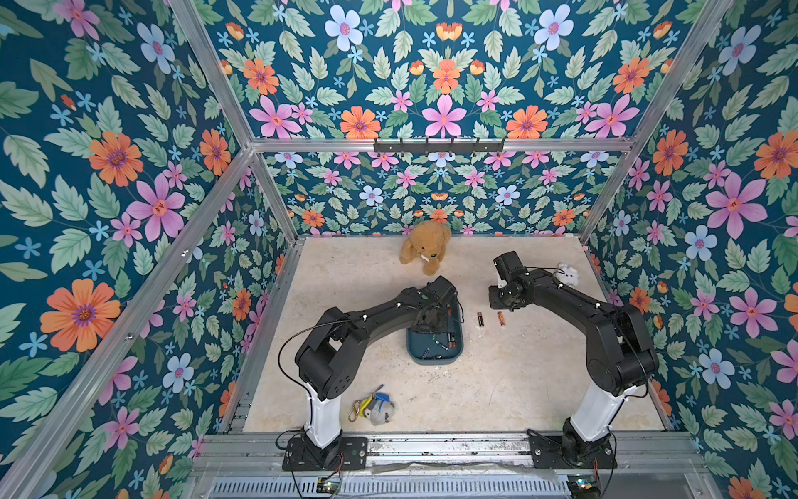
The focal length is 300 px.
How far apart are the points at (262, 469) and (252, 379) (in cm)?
25.2
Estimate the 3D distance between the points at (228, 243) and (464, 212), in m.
0.801
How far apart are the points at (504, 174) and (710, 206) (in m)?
0.553
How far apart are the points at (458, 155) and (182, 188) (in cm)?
76.1
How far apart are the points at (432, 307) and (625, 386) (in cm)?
37.7
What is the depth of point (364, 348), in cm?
50.7
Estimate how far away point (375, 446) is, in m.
0.768
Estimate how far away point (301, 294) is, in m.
1.064
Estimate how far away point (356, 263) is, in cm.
114.8
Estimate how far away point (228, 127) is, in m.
0.884
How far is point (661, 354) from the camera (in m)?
0.881
